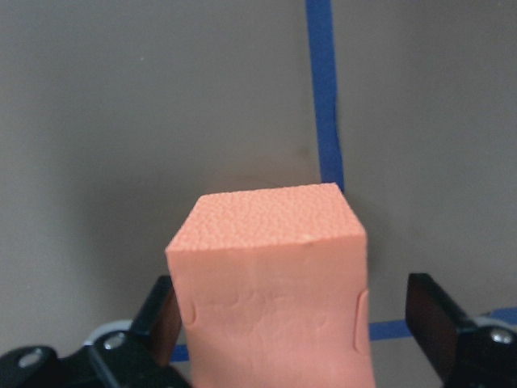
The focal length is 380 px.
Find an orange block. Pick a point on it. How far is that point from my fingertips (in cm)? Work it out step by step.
Where the fingertips would meet: pixel (292, 284), depth: about 15.9 cm
Orange block: pixel (268, 263), depth: about 11.4 cm
Forward = object depth - fingertip depth = 11.4 - 15.9 = -4.5 cm
Right of the fingertips: about -1.0 cm
Down from the fingertips: about -1.7 cm
Total distance = sqrt(forward^2 + right^2 + down^2) = sqrt((-4.5)^2 + (-1.0)^2 + (-1.7)^2) = 4.9 cm
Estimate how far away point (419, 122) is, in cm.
16.1
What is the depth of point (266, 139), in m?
0.164
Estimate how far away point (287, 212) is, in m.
0.136
